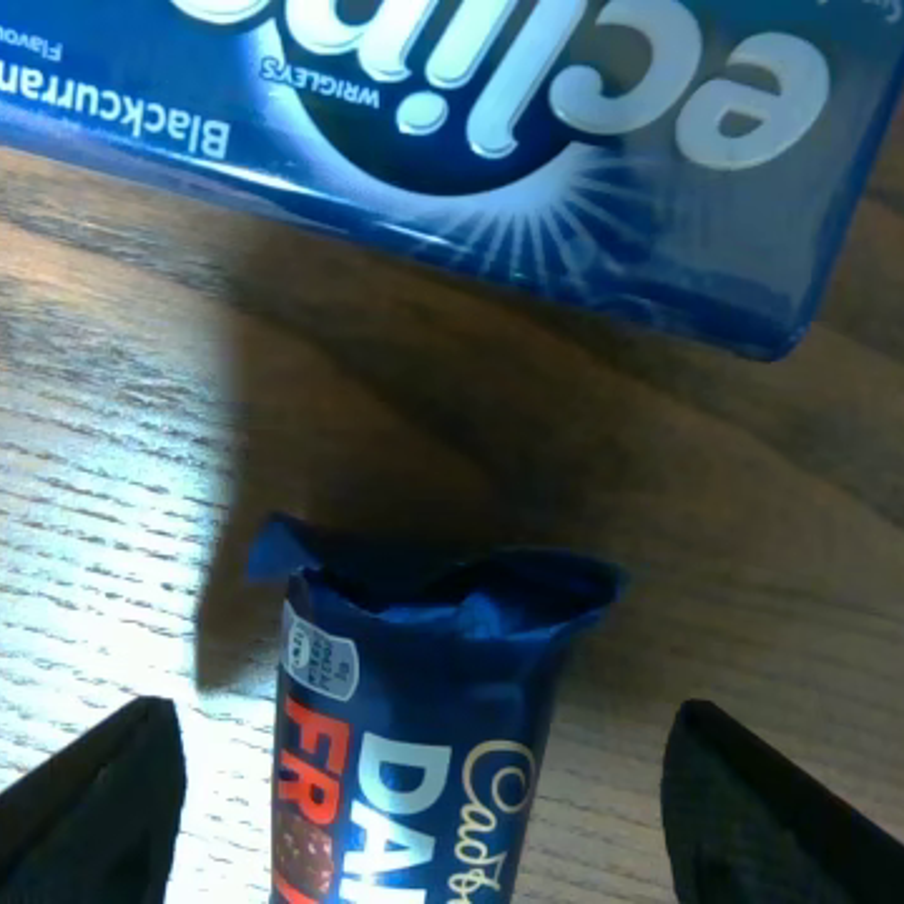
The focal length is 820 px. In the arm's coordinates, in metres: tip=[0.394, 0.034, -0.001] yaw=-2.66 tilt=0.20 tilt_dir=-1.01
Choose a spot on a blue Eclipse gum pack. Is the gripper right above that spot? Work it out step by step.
Blue Eclipse gum pack: at (601, 151)
Spot straight below the gripper: (407, 741)
Error right in the image ≈ 0.015 m
Error up in the image ≈ 0.064 m
Image right, in the arm's axes = (cos(yaw), sin(yaw)) = (cos(-2.66), sin(-2.66)) = (-0.886, -0.463)
Image up, in the arm's axes = (-sin(yaw), cos(yaw)) = (0.463, -0.886)
Move = error right × image right + error up × image up = 0.015 × (-0.886, -0.463) + 0.064 × (0.463, -0.886) = (0.016, -0.064) m
New position = tip + move = (0.394, 0.034) + (0.016, -0.064) = (0.410, -0.030) m
Length of the move = √(0.016² + (-0.064)²) = 0.066 m
Lined up (within 0.02 m)? 0.066 ≥ 0.02, so no
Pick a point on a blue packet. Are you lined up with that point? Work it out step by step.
Blue packet: at (428, 636)
Spot straight below the gripper: (407, 741)
Error right in the image ≈ 0.002 m
Error up in the image ≈ 0.018 m
Image right, in the arm's axes = (cos(yaw), sin(yaw)) = (cos(-2.66), sin(-2.66)) = (-0.886, -0.463)
Image up, in the arm's axes = (-sin(yaw), cos(yaw)) = (0.463, -0.886)
Move = error right × image right + error up × image up = 0.002 × (-0.886, -0.463) + 0.018 × (0.463, -0.886) = (0.007, -0.017) m
New position = tip + move = (0.394, 0.034) + (0.007, -0.017) = (0.401, 0.017) m
Length of the move = √(0.007² + (-0.017)²) = 0.018 m
Lined up (within 0.02 m)? 0.018 < 0.02, so yes
